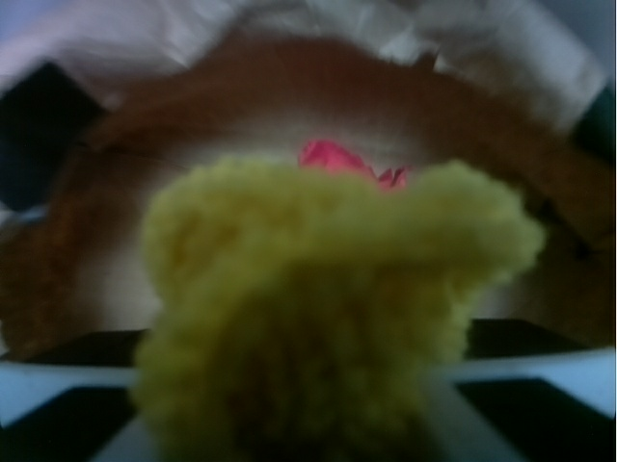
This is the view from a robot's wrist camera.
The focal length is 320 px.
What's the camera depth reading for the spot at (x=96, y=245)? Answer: ~16.1 cm
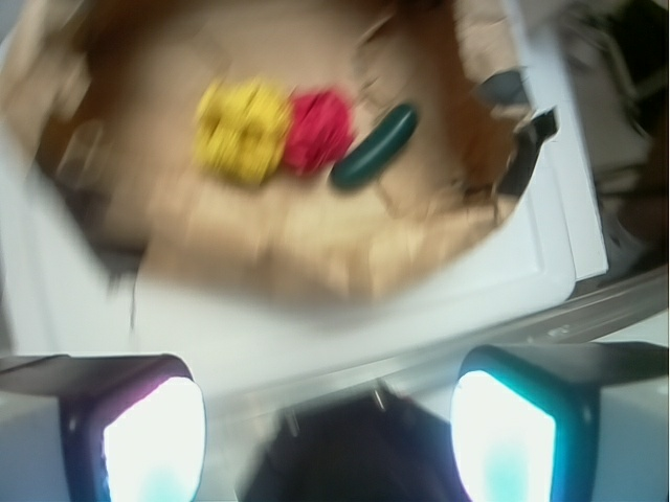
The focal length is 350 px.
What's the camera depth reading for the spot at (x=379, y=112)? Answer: ~24.4 cm
